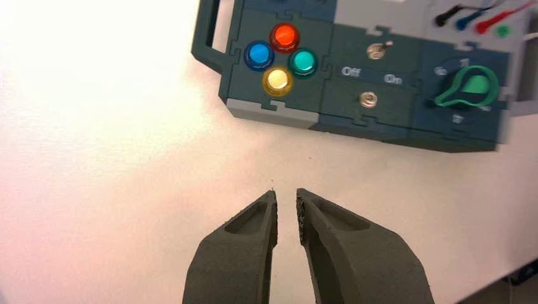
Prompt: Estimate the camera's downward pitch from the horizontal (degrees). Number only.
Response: 89

